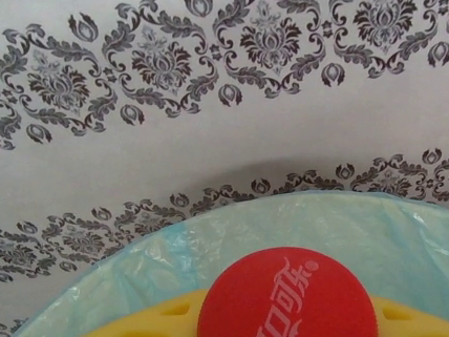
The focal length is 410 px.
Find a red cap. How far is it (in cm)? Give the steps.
Pixel: (286, 324)
Edge pixels: (197, 330), (377, 330)
Apparent span = 377 − 197 = 180 px
Actual span ≈ 3.1 cm
Distance from the camera = focal length × actual span / apparent span = 410 × 3.1 / 180 = 7.1 cm
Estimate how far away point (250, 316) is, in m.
0.070
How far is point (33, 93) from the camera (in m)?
0.229
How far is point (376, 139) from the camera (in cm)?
26.8
